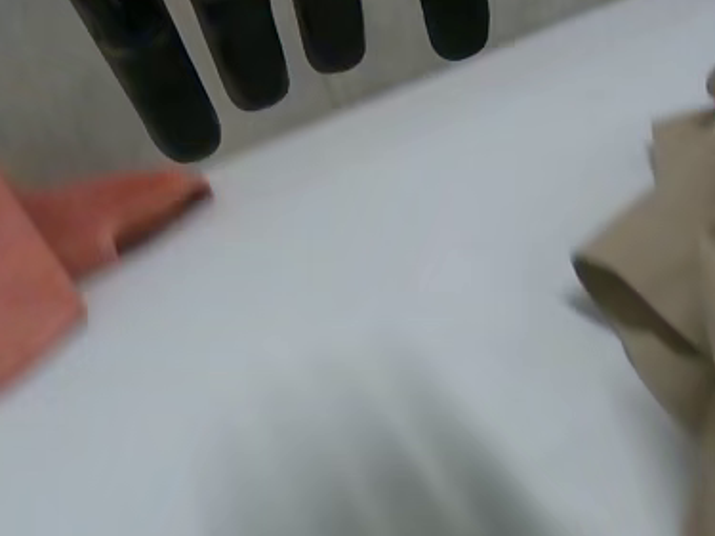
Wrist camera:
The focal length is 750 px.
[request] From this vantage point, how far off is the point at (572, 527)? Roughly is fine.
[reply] Around 0.21 m.
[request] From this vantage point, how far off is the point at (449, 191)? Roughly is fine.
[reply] Around 0.46 m.
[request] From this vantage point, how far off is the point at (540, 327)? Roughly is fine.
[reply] Around 0.30 m.
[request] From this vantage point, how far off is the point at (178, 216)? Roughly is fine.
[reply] Around 0.62 m.
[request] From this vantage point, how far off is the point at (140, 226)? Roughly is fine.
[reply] Around 0.57 m.
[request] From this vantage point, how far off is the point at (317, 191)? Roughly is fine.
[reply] Around 0.55 m.
